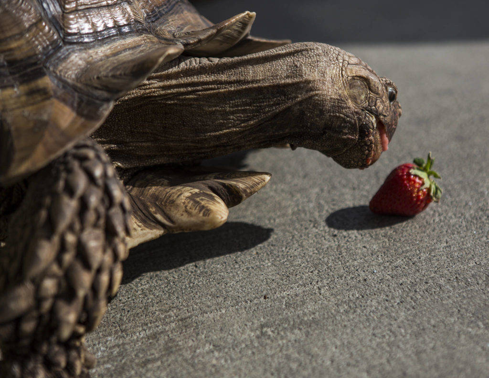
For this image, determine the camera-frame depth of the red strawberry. 38.4 centimetres.
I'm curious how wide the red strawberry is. 2.7 centimetres.
